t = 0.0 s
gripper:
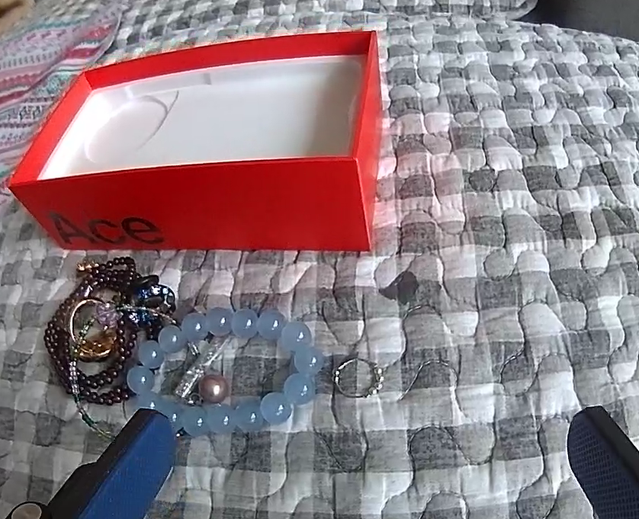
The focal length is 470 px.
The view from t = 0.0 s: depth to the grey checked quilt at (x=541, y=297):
7.1in
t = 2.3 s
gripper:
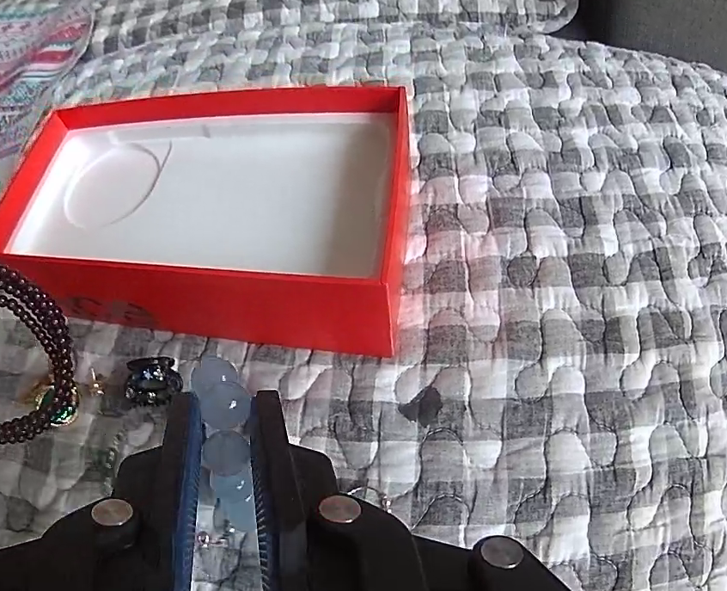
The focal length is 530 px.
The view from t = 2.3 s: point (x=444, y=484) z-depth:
7.2in
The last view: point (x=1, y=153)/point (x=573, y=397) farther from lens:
point (x=1, y=153)
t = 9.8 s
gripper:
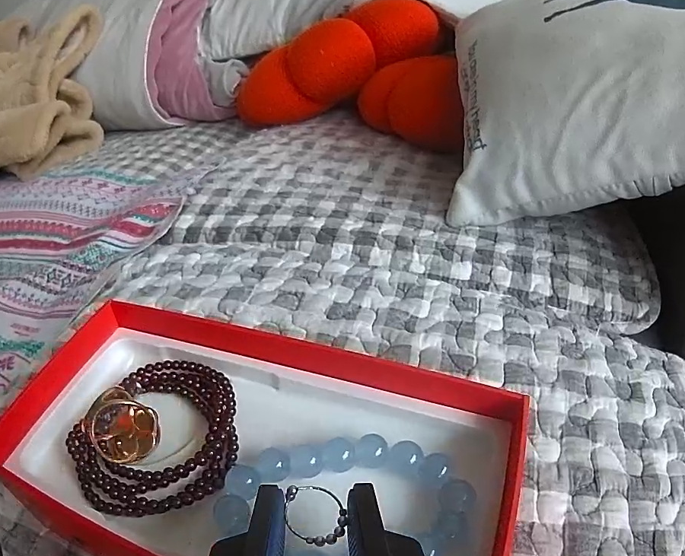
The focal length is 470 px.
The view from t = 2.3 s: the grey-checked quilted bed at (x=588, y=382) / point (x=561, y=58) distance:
7.9in
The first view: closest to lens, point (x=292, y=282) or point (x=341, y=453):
point (x=341, y=453)
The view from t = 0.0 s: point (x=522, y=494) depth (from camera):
5.5in
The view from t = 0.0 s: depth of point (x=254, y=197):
7.3in
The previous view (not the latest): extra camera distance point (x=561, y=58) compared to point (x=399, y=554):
8.6in
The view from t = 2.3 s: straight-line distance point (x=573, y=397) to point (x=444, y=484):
2.4in
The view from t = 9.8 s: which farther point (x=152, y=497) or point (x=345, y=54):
point (x=345, y=54)
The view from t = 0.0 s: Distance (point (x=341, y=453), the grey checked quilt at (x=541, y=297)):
4.1in
